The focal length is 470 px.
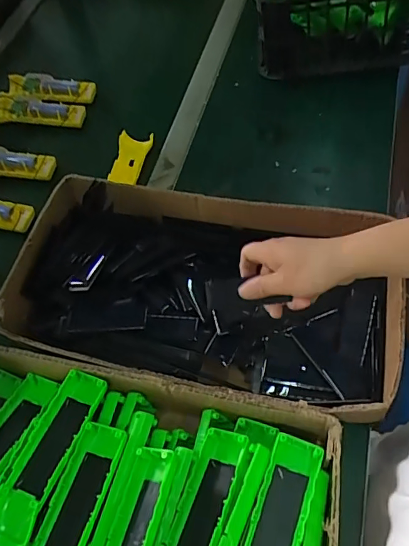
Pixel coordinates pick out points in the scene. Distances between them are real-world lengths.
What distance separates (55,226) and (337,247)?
0.352 meters

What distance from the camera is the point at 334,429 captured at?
0.406m

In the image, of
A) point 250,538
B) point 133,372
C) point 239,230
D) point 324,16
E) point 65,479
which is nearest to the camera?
point 250,538

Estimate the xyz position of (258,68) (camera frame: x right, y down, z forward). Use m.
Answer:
(0.096, -0.360, 0.825)

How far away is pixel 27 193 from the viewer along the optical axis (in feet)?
2.517

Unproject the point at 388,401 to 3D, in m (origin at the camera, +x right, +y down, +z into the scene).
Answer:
(0.164, 0.114, 0.417)

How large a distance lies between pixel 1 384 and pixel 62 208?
0.223 meters

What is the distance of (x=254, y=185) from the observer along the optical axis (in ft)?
2.270

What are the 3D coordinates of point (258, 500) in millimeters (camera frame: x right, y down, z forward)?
(46, 190, 393)

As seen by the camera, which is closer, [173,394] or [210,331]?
[173,394]

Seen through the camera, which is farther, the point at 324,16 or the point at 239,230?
the point at 324,16

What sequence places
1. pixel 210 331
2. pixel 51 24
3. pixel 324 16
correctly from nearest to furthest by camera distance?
pixel 210 331 → pixel 324 16 → pixel 51 24

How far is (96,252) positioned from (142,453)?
0.275 m

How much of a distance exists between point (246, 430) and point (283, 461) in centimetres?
5.0

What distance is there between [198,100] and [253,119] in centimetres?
13.3

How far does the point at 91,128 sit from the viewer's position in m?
0.845

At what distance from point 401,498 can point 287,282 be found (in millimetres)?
197

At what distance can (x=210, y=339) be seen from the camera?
1.723 feet

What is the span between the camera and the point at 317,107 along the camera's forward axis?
82.3 cm

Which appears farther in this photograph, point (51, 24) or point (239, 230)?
point (51, 24)

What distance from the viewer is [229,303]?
1.706 feet

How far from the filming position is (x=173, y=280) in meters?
0.580

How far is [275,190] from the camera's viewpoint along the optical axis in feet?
2.287
